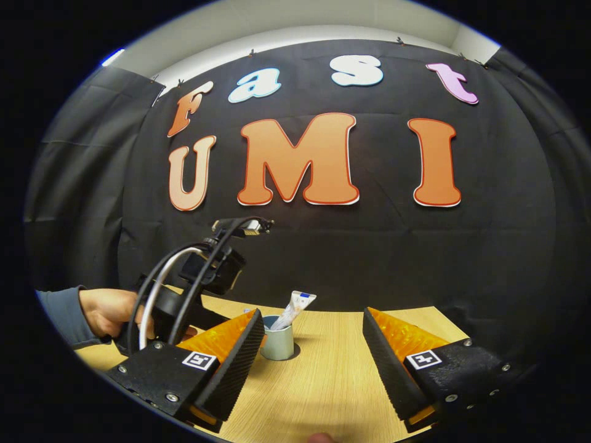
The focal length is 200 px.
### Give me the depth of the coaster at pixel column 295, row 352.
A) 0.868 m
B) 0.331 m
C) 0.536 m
B) 0.331 m

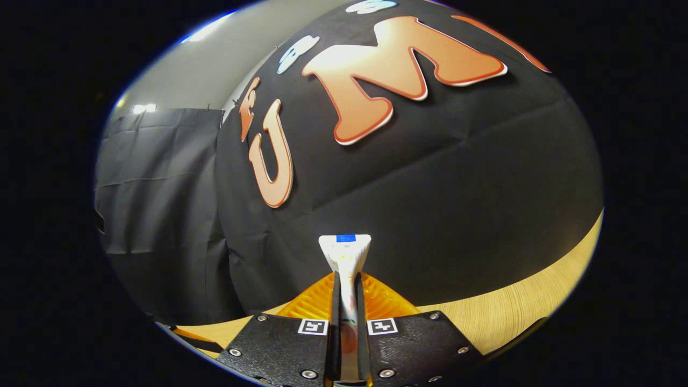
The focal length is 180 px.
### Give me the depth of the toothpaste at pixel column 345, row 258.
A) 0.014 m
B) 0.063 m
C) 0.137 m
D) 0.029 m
C) 0.137 m

